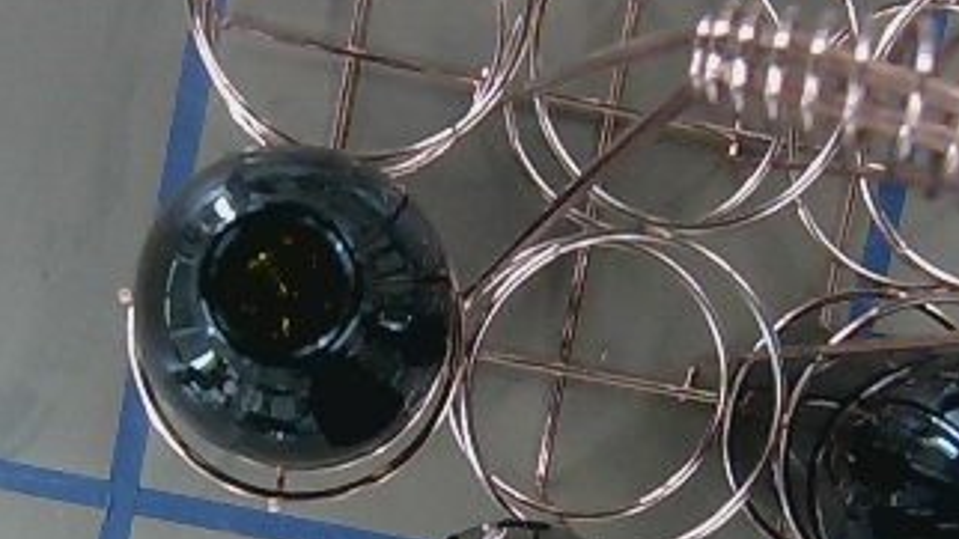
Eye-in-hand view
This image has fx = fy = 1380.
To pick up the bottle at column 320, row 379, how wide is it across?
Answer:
about 7.0 cm
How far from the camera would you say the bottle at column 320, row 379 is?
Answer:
about 28.9 cm
